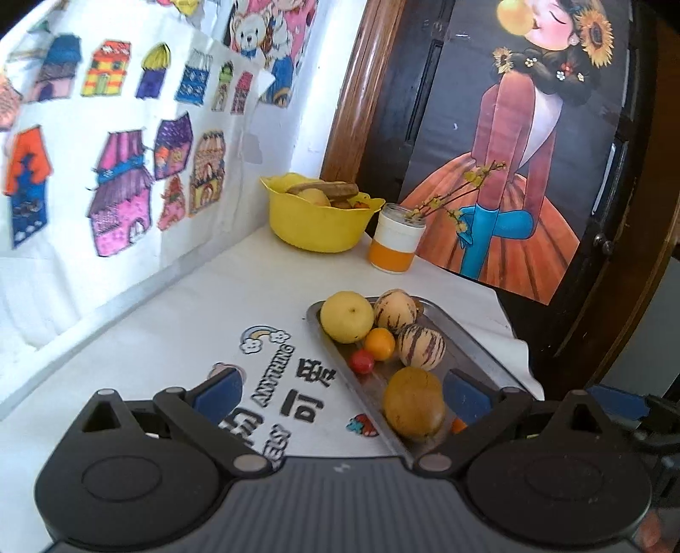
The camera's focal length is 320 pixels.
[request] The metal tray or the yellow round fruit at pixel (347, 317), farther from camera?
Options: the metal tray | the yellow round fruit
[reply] the metal tray
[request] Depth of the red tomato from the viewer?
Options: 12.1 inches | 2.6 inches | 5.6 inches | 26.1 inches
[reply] 12.1 inches
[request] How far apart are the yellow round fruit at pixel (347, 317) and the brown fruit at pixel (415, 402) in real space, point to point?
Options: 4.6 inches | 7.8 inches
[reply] 4.6 inches
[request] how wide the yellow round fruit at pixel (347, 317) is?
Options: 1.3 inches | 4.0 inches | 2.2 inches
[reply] 2.2 inches
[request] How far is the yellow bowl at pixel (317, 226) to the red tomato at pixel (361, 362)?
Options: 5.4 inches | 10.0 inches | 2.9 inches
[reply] 10.0 inches
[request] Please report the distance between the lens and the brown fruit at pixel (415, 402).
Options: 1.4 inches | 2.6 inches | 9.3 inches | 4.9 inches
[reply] 9.3 inches
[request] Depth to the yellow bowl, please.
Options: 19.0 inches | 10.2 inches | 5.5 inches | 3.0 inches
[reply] 19.0 inches
